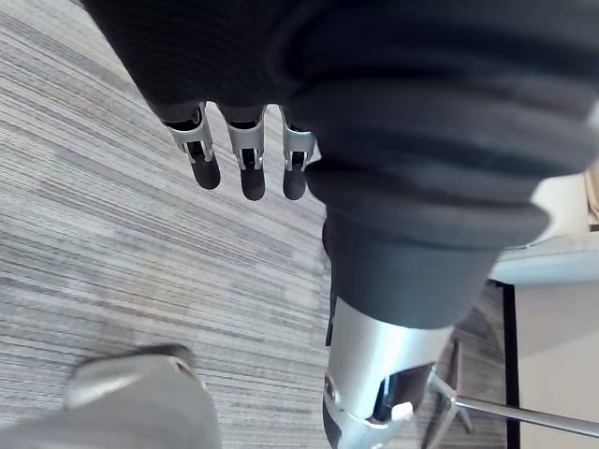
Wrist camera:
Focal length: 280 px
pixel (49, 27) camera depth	46 cm
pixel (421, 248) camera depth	6 cm
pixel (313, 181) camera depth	7 cm
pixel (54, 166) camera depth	43 cm
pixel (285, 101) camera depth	7 cm
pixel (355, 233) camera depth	6 cm
